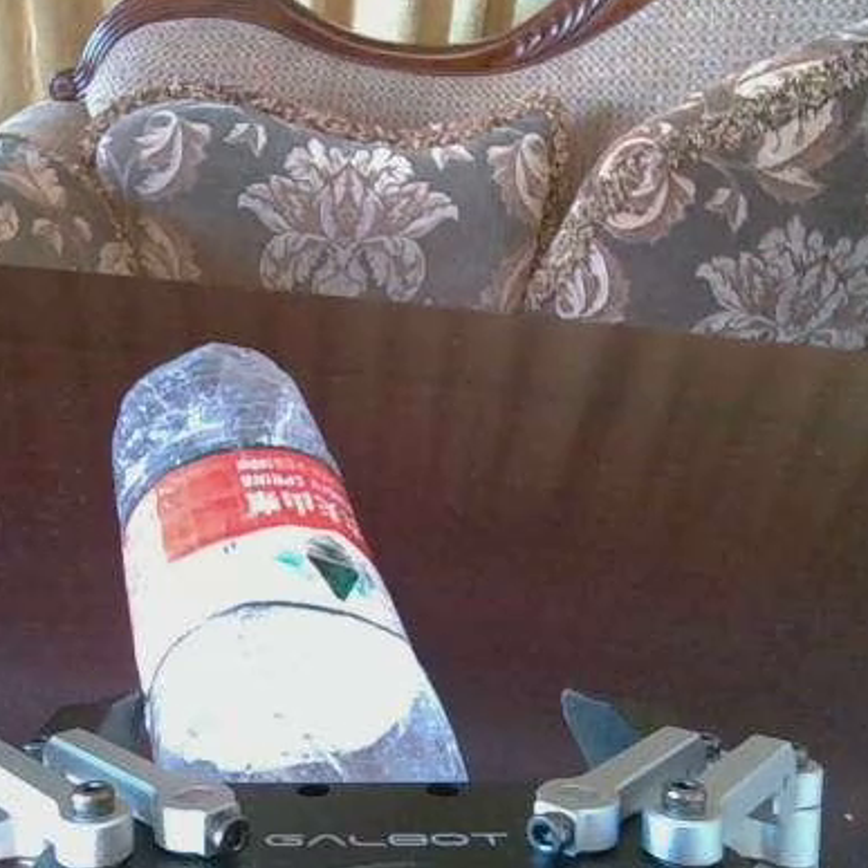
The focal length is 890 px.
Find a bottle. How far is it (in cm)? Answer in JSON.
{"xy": [281, 676], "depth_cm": 18.0}
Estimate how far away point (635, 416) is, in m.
0.359
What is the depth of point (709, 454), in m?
0.340
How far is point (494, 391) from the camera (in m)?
0.371
